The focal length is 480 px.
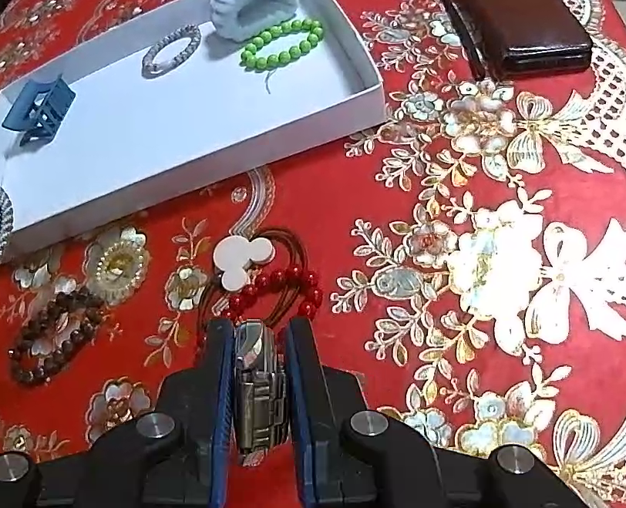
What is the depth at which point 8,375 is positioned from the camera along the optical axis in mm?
272

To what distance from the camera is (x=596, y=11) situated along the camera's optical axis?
31.5 cm

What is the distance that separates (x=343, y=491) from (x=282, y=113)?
0.962 ft

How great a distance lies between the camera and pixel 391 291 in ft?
0.822

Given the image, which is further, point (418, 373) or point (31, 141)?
point (31, 141)

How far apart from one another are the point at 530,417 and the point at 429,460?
6.63 inches

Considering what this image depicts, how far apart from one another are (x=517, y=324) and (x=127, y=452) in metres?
0.209

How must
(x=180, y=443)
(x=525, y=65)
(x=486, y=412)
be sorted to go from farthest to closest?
(x=525, y=65)
(x=486, y=412)
(x=180, y=443)

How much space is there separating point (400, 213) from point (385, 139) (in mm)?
57

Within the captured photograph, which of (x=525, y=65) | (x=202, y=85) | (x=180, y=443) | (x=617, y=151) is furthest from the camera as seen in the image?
(x=202, y=85)

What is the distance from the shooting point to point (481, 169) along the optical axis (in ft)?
0.897

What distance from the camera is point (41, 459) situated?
24.0cm

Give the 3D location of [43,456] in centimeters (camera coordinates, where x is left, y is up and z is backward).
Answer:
(16.0, -13.0, -24.0)

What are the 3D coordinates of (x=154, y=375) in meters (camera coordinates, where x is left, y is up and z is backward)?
(0.088, -0.071, -0.254)

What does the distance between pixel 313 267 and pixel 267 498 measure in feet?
0.418

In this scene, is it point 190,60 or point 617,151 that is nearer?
point 617,151

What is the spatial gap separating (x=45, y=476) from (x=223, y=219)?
242 mm

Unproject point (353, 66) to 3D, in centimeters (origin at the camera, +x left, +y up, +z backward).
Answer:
(-3.3, 13.7, -33.3)

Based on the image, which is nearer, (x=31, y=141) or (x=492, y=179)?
(x=492, y=179)

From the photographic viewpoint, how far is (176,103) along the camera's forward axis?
0.356 metres

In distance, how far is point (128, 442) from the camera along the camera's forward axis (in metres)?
0.069

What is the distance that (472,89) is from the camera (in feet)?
0.992

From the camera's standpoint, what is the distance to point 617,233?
9.21 inches
